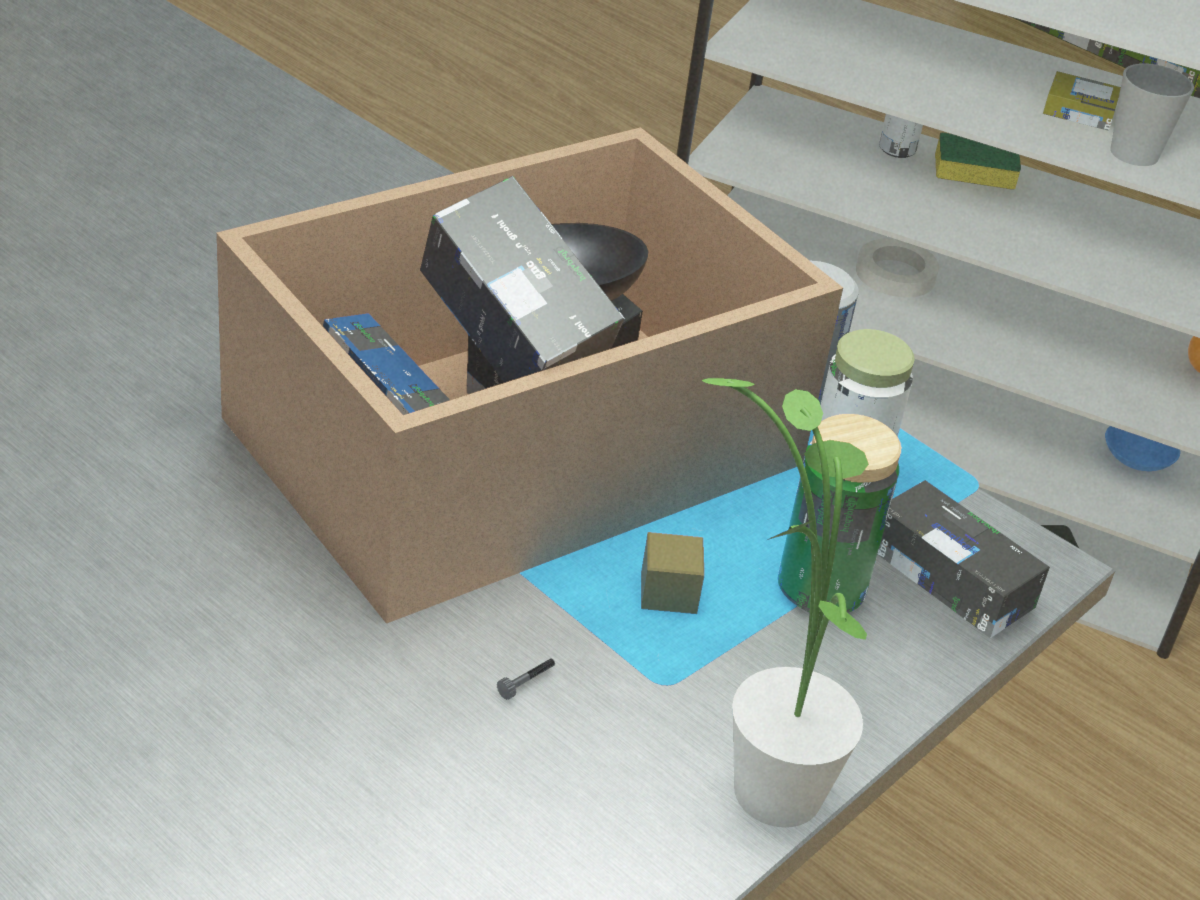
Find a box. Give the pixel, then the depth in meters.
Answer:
(961, 559), 1.333 meters

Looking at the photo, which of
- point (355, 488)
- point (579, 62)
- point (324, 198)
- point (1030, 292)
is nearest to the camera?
point (355, 488)

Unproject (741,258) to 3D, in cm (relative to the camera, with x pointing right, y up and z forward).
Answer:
(11.0, 14.9, 143.4)

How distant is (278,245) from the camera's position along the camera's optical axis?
1.353 metres

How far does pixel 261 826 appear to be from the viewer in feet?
3.713

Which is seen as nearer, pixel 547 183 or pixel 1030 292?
pixel 547 183

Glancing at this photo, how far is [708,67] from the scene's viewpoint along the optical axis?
3835mm

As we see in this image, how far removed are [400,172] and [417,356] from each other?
12.40 inches

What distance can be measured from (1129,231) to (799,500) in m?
1.348

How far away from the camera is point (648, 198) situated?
1516mm

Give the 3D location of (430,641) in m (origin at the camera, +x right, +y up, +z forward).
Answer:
(-0.117, -0.132, 1.271)

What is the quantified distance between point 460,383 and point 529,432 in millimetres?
261

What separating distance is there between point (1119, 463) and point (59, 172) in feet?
5.168

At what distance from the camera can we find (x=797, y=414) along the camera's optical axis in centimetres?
106.0

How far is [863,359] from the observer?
135.0 centimetres

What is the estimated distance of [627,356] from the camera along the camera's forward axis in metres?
1.265

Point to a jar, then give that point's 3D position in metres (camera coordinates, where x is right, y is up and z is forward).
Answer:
(855,515), at (0.176, -0.045, 1.266)

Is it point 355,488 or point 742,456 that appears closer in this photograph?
point 355,488

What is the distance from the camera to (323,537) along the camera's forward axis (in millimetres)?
1330
